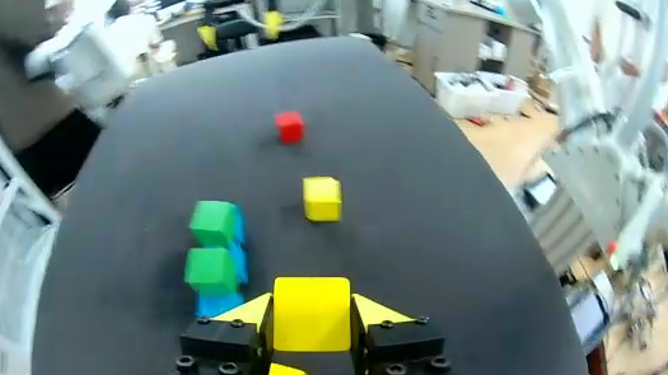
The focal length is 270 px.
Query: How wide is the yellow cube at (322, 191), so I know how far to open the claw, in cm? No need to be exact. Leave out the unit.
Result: 4
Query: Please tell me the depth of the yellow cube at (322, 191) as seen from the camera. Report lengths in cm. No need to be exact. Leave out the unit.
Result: 27
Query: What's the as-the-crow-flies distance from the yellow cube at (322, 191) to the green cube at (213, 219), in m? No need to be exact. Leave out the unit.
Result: 0.11
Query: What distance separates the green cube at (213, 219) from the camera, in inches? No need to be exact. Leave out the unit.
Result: 8
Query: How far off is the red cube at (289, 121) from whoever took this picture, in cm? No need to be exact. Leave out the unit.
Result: 35
